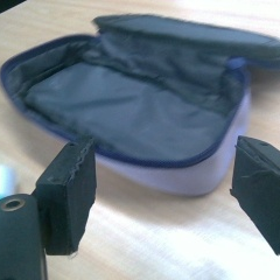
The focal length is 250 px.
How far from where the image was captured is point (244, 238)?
0.148m

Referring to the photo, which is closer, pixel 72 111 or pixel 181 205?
pixel 181 205

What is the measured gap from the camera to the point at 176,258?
146 millimetres

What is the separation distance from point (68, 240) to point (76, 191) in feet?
0.045

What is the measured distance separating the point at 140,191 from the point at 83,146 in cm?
9.7

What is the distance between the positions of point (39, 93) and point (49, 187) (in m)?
0.212

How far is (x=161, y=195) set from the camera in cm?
17.5

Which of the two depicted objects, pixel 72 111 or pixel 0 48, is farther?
pixel 0 48

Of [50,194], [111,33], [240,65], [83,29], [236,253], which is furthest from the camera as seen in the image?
[83,29]

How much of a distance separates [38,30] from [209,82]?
1.025 feet

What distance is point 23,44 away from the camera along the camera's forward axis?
37.3 centimetres

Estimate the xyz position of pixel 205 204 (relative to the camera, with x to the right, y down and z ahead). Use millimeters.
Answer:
(43, 42, 166)

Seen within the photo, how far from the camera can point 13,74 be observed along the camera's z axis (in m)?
0.244

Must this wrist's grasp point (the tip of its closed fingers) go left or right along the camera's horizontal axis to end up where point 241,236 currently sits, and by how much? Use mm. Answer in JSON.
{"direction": "right", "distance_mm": 50}

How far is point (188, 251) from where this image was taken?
14.8 centimetres

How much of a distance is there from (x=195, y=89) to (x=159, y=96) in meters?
0.033

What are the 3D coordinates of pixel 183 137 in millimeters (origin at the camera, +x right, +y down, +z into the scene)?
(33, -2, 194)

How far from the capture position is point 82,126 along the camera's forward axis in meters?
0.216

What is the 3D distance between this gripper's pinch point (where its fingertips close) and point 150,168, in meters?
0.032

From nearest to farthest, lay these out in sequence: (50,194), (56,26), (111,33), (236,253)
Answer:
(50,194), (236,253), (111,33), (56,26)

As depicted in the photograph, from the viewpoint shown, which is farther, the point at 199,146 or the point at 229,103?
the point at 229,103

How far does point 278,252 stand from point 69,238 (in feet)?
0.197

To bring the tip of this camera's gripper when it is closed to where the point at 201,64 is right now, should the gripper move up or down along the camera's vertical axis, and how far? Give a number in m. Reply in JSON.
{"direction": "up", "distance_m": 0.072}

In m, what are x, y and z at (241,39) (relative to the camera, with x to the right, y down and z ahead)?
(0.095, -0.094, 0.234)

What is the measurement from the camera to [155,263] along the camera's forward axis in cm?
14.7

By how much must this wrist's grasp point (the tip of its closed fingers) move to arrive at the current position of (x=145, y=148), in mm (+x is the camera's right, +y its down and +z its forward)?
(-6, 0, 78)

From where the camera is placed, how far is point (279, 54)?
7.54 inches
